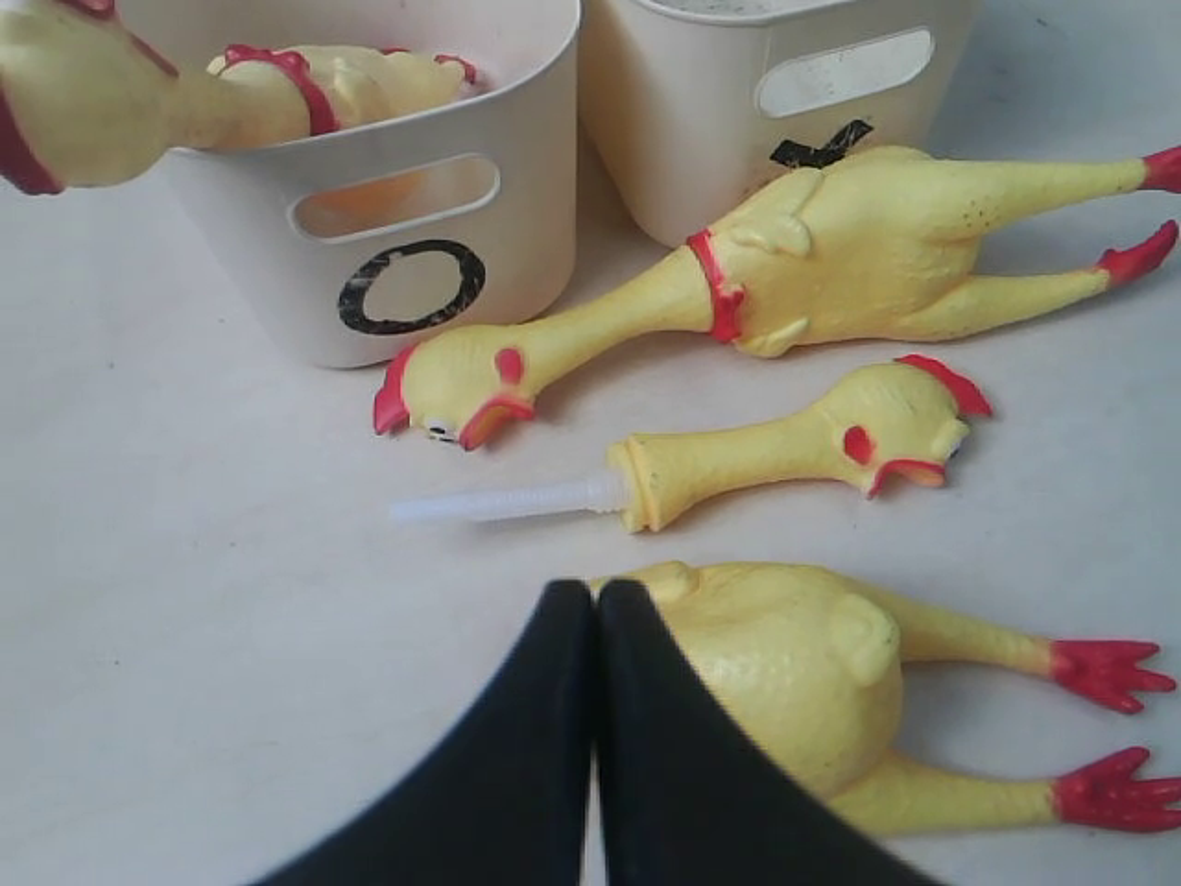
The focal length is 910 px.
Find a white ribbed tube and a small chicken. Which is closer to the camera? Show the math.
White ribbed tube: pixel (600, 493), depth ~ 36.6 cm
Small chicken: pixel (801, 650), depth ~ 27.4 cm
Depths: 27.4 < 36.6
Closer to the camera: small chicken
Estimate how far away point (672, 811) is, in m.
0.068
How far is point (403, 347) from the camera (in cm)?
42.1
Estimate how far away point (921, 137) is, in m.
0.441
